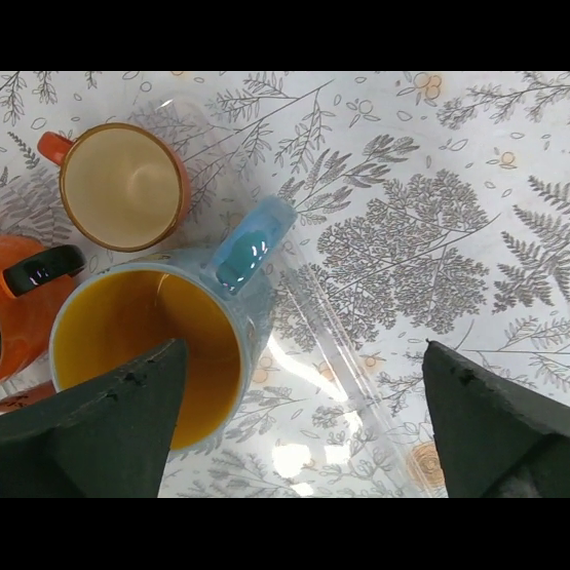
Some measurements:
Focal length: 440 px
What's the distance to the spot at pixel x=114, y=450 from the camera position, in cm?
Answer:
About 9.6 centimetres.
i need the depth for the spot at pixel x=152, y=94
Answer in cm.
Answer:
About 27.7 centimetres.
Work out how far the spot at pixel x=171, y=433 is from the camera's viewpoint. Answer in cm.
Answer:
About 13.4 centimetres.
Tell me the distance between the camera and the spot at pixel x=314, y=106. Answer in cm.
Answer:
About 27.1 centimetres.
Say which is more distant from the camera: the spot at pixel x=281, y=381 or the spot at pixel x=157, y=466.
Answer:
The spot at pixel x=281, y=381.
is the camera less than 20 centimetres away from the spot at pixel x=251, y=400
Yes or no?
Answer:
No.
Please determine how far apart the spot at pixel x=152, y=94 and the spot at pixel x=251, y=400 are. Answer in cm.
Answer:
About 21.0 centimetres.
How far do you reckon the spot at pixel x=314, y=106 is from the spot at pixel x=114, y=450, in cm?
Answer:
About 23.4 centimetres.
